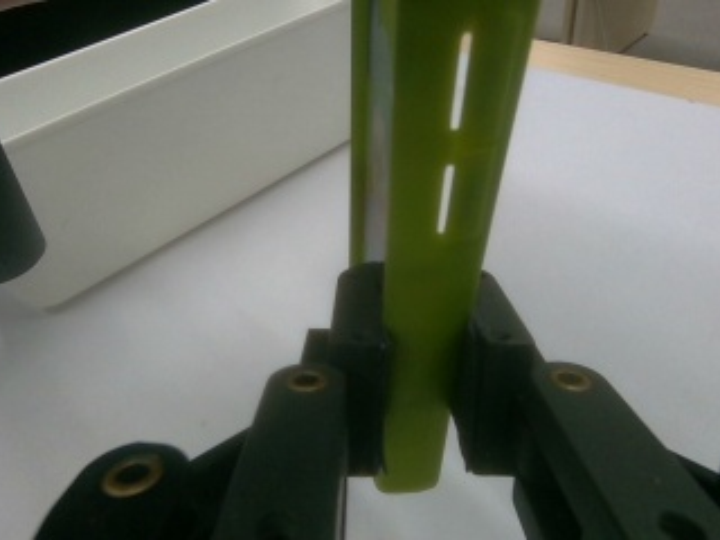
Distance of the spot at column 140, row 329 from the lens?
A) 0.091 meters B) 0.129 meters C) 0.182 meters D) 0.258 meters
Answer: D
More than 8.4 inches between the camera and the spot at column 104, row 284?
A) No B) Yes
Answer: B
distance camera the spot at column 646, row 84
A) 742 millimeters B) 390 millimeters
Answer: B
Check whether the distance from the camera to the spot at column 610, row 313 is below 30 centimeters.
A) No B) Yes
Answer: B
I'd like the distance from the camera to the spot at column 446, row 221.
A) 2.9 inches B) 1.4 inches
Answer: A
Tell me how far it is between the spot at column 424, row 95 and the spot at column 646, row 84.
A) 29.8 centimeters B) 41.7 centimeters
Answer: B
